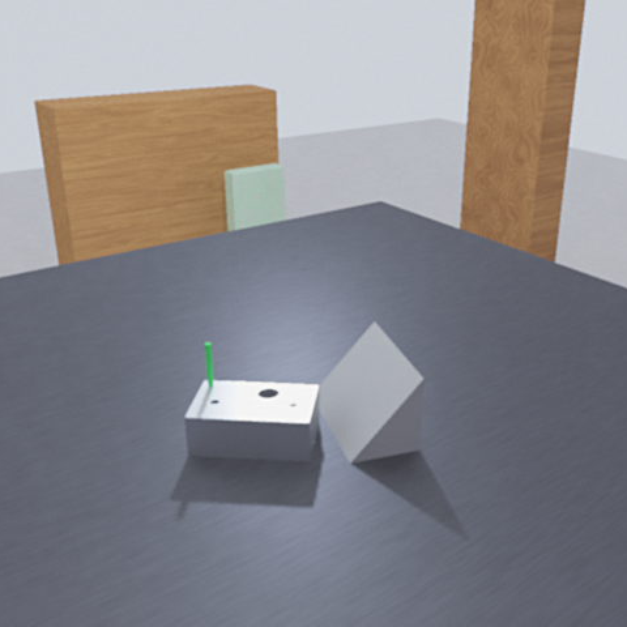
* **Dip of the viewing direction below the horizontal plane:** 24°
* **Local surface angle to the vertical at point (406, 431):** 0°
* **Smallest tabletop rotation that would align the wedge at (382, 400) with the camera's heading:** 15°
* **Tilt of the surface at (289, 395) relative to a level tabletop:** 0°
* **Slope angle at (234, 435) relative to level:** 90°
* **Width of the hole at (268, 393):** 1.7 centimetres
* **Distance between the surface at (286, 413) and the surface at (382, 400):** 7.1 centimetres
